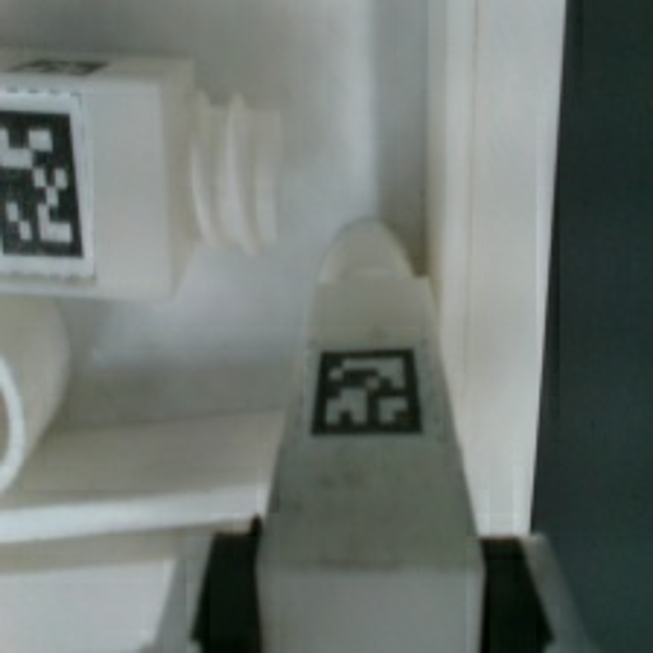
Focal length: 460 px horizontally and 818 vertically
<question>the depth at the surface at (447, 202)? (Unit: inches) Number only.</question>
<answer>4.8</answer>
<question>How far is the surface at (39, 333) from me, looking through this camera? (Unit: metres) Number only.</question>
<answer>0.146</answer>
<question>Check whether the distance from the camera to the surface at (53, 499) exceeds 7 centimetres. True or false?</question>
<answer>true</answer>
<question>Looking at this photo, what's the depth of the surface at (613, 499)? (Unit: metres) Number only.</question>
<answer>0.175</answer>
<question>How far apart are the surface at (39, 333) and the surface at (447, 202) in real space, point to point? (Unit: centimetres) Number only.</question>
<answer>12.7</answer>
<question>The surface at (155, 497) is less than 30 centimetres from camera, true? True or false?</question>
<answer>true</answer>
